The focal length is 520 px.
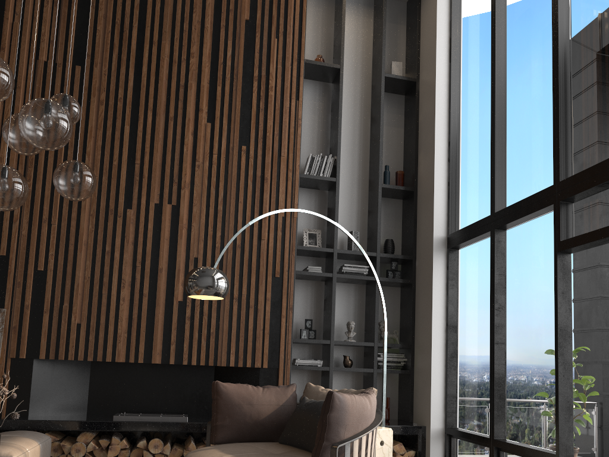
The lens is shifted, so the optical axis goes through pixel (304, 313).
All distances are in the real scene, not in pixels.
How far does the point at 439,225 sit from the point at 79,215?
3.71 m

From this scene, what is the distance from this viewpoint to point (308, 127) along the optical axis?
20.5 feet

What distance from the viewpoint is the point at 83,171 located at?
9.95ft

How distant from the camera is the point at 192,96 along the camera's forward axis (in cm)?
545

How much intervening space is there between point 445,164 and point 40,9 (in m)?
4.45

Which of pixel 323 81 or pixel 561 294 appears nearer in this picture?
pixel 561 294

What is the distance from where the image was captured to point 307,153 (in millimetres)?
6202

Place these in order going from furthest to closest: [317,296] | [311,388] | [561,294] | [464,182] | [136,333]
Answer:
[317,296] > [464,182] > [136,333] > [311,388] > [561,294]

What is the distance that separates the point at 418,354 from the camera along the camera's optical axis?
19.0 ft

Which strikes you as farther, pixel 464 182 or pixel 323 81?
pixel 323 81

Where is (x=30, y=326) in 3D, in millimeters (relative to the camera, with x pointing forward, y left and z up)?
(4902, 2585, -129)

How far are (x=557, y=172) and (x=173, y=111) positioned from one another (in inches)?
146

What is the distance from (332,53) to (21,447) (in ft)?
17.9

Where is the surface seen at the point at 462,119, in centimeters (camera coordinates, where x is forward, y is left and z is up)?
(572, -174, 213)

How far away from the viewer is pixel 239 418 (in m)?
4.15

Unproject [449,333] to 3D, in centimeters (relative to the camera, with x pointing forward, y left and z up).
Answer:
(553, -154, -21)

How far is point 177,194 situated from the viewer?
533 cm

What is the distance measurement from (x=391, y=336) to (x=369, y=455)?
270cm

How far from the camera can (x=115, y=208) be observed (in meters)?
5.18

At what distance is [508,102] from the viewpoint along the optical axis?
4885 mm

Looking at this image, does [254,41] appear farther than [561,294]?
Yes

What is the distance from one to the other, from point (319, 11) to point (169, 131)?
2.65m

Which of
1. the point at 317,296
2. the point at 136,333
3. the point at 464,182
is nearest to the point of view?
the point at 136,333
